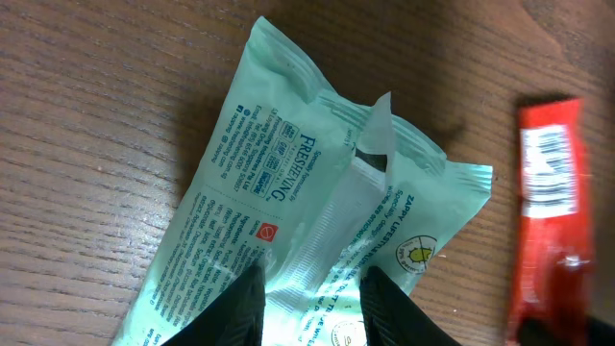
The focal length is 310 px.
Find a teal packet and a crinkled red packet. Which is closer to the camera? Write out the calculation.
Teal packet: pixel (317, 166), depth ≈ 8.9 cm
Crinkled red packet: pixel (555, 248), depth ≈ 12.2 cm
Comparison: 8.9 < 12.2
Answer: teal packet
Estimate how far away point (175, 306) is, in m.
0.096
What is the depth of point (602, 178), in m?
0.128
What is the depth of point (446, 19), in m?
0.102
